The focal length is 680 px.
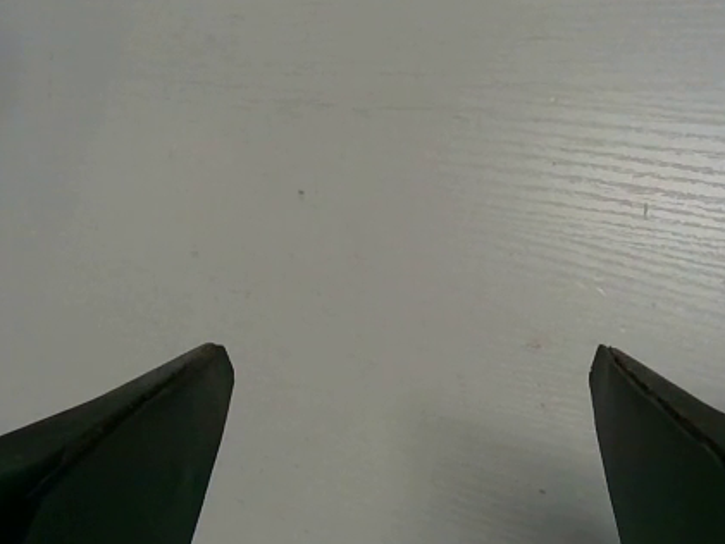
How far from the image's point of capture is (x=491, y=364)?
25.1cm

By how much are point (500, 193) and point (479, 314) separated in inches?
1.84

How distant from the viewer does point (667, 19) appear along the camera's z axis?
0.225 m

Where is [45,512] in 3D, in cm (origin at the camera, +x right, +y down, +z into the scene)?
(-3.8, 2.9, 8.4)

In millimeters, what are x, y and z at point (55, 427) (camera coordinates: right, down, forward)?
(-43, 22, 100)

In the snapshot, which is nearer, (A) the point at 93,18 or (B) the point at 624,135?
(B) the point at 624,135

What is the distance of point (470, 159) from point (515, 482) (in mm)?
124

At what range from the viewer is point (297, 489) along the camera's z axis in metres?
0.297

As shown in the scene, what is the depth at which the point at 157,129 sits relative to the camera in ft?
1.207

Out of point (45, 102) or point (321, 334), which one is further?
point (45, 102)

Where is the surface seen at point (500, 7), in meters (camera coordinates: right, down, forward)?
(0.054, -0.103, 0.261)

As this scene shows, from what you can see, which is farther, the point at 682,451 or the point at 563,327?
the point at 563,327

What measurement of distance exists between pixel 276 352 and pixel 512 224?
0.125 m

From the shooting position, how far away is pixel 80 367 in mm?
389

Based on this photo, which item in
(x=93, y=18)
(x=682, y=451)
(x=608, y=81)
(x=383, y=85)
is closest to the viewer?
(x=682, y=451)

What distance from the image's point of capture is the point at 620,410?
4.88 inches

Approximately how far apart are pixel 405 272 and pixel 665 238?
0.103m

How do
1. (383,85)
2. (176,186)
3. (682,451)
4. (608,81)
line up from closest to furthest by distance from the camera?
(682,451), (608,81), (383,85), (176,186)

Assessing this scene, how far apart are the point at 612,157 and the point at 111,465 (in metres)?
0.193

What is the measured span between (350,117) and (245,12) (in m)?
0.089

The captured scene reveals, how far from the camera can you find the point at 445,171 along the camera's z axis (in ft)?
0.883

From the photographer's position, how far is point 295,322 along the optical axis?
12.03 inches

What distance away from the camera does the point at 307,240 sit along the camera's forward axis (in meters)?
0.305
